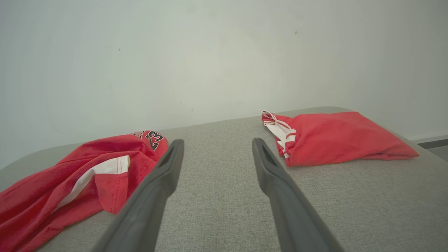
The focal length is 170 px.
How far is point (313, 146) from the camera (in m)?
0.27
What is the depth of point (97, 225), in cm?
22.7
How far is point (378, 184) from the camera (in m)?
0.23
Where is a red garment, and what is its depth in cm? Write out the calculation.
Pixel: (74, 189)
Edge pixels: (66, 156), (92, 215)
Size in pixels = sqrt((92 - 66)**2 + (215 - 156)**2) = 64 px
Actual size ~ 9.4 cm
Distance = focal length * actual size / size in pixels = 170 * 9.4 / 64 = 25.0 cm
